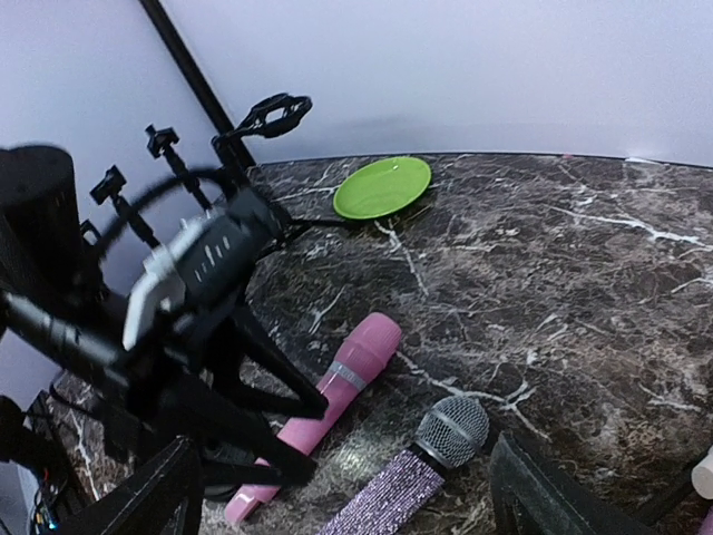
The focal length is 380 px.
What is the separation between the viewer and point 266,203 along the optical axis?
15.8 centimetres

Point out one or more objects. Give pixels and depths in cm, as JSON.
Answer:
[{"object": "glitter microphone", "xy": [435, 446], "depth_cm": 24.0}]

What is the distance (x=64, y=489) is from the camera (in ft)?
1.210

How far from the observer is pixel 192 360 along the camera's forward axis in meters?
0.165

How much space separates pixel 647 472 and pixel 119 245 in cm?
88.5

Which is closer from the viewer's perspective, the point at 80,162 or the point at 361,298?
the point at 361,298

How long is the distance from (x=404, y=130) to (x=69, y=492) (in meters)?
0.776

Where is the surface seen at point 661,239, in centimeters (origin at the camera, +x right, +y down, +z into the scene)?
(33.5, -3.1, 31.0)

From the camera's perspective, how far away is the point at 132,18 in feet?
2.043

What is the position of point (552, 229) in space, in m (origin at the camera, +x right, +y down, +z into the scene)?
(0.232, -0.044, 0.387)

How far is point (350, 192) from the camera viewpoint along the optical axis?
58.2cm

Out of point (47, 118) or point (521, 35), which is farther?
point (47, 118)

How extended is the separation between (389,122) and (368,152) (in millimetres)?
93

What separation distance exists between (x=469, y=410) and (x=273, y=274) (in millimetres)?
353

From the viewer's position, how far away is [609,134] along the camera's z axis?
16.91 inches

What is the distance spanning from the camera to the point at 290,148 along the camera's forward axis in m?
0.820

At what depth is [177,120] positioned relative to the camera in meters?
0.772

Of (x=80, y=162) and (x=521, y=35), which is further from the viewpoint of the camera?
(x=80, y=162)
